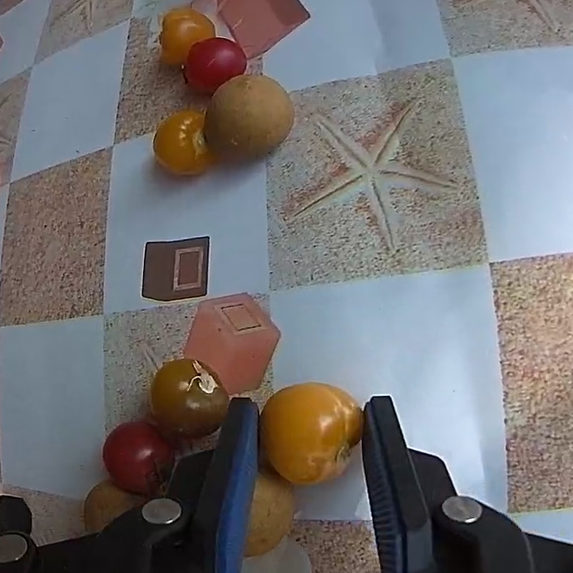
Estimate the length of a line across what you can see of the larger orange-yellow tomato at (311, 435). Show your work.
True span ≈ 2.4 cm
Edges: (311, 382), (311, 483)
Span in the image = 483 - 382 = 101 px
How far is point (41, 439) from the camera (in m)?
0.170
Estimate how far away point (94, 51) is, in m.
0.200
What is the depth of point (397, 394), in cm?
13.1
